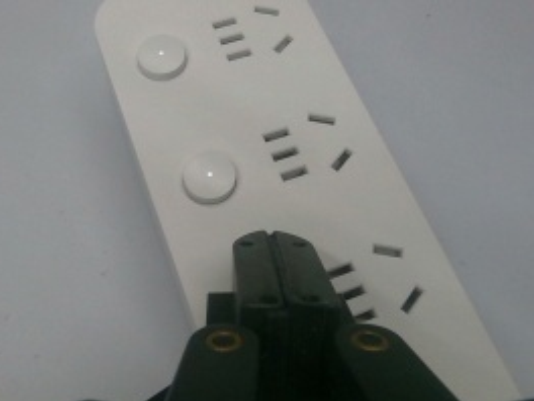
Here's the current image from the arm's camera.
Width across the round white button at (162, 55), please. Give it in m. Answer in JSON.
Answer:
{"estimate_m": 0.014}
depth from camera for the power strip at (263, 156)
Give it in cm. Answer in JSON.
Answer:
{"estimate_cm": 12.1}
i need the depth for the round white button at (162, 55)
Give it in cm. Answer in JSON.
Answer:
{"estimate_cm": 12.9}
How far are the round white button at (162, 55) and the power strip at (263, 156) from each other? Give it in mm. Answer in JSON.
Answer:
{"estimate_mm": 43}
